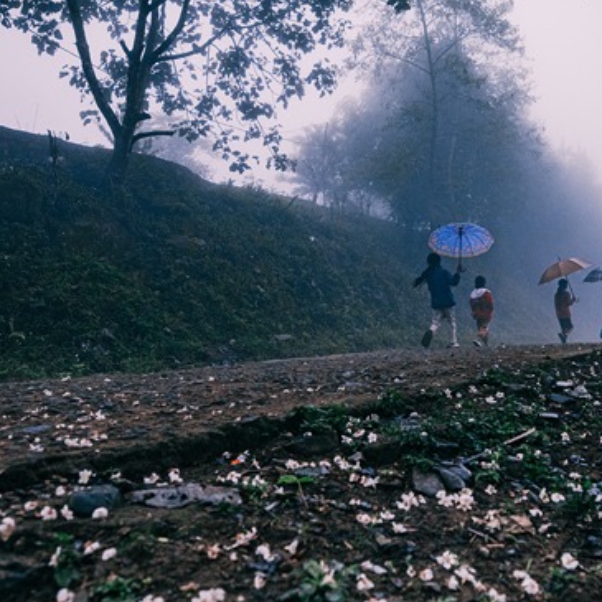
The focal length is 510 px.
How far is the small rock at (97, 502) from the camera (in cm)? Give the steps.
Edge pixels: (67, 506), (122, 495)
Real span ~ 36.2 cm
Span in pixels = sqrt((122 - 67)**2 + (506 - 495)**2) = 56 px
Depth = focal length * real span / span in pixels = 510 * 36.2 / 56 = 329.7 cm
